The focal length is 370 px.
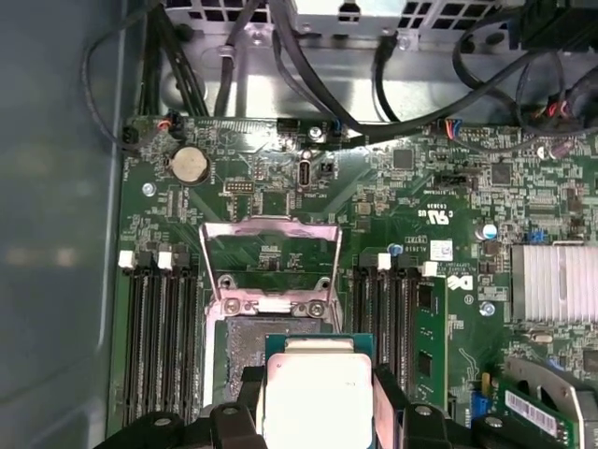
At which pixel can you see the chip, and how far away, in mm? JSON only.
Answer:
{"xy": [318, 393], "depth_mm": 145}

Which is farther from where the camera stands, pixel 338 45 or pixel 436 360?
pixel 338 45

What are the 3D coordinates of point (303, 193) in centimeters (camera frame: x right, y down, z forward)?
(0.3, -2.0, 21.3)

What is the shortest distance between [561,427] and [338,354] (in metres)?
0.090

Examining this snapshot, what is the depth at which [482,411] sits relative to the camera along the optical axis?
195 mm

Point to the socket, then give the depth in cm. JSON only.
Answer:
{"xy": [241, 342], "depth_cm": 20.1}

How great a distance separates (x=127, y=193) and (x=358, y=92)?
5.99 inches

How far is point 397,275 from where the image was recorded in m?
0.200

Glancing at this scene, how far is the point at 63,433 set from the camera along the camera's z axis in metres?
0.169

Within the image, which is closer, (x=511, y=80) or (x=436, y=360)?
(x=436, y=360)

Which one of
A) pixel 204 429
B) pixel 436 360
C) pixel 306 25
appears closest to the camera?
pixel 204 429

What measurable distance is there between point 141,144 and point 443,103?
0.182m

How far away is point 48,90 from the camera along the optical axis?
5.97 inches

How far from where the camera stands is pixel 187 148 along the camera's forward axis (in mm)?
209

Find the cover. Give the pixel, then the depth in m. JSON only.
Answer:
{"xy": [270, 228], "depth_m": 0.209}

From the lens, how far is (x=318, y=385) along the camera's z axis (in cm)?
14.5

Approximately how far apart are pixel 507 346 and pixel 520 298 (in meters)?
0.028

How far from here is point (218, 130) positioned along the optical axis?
0.216 metres

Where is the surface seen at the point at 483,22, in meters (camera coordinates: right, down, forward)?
(0.109, -0.120, 0.214)

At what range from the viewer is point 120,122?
20.9 centimetres
